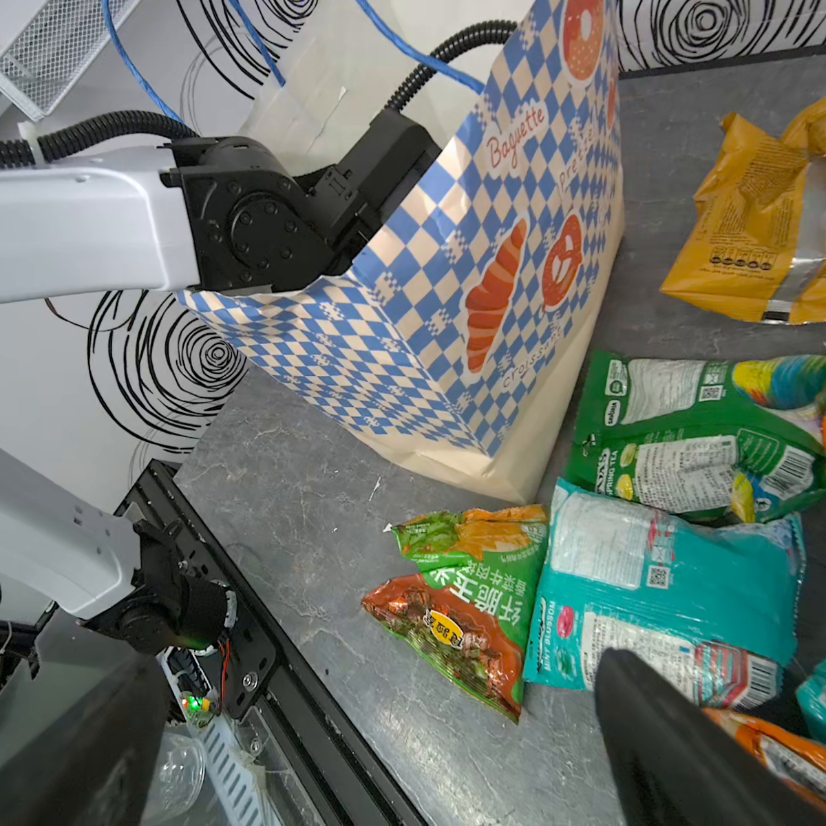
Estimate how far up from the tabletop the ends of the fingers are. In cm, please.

28.3 cm

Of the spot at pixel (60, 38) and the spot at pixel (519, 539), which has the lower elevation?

the spot at pixel (519, 539)

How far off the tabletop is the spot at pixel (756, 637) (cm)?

5.8 cm

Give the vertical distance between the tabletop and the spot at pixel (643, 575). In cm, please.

5.3 cm

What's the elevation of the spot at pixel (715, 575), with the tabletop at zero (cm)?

6.1 cm

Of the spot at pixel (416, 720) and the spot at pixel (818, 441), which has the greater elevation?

the spot at pixel (818, 441)

